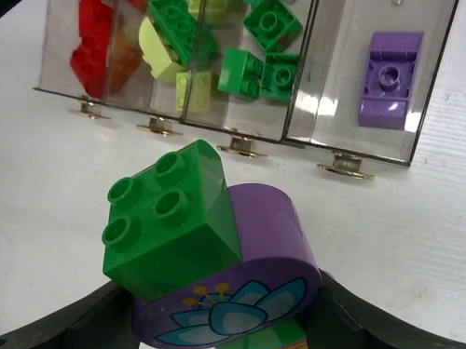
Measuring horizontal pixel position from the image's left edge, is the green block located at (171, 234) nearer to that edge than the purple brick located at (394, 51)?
yes

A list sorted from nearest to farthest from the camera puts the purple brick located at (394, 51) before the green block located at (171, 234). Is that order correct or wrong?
wrong

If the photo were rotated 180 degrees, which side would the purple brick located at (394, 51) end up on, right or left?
left

